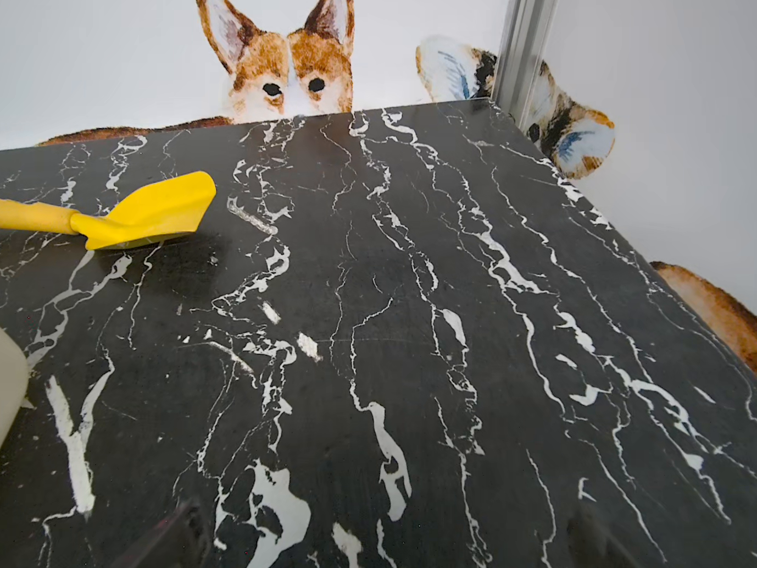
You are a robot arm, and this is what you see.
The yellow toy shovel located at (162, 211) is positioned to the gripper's left.
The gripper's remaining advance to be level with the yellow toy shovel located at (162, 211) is 0.194 meters.
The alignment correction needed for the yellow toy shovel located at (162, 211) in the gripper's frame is 0.158 meters left and 0.029 meters up.
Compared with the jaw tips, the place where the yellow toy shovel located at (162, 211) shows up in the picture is higher.
